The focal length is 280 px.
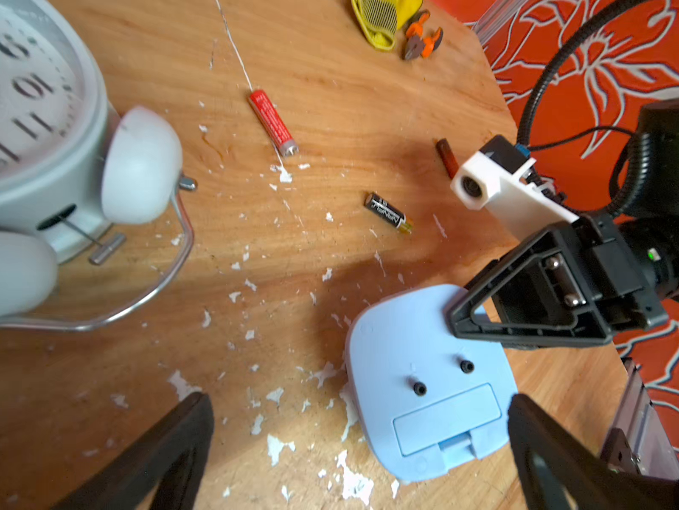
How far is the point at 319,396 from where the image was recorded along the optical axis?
7.05 inches

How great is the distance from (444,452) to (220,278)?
0.495 ft

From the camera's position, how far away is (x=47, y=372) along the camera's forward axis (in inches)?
5.03

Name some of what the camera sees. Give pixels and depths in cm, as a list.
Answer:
- black battery [388,212]: 24.7 cm

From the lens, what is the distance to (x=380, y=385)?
155 mm

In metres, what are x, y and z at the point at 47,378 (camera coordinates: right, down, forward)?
(-0.115, 0.046, 0.127)

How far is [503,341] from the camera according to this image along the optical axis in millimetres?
159

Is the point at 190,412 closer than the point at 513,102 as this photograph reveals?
Yes

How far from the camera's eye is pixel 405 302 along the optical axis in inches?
6.70

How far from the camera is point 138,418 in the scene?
136 millimetres

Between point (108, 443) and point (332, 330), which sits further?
point (332, 330)

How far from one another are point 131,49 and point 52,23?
7.8 cm

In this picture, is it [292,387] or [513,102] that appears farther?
[513,102]

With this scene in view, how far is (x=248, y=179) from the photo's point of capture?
201 mm

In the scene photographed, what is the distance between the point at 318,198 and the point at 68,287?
14.7 centimetres

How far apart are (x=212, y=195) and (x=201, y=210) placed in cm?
1.2

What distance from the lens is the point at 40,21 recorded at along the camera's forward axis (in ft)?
0.399

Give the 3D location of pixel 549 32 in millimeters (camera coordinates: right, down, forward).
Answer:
(441, -436, 545)
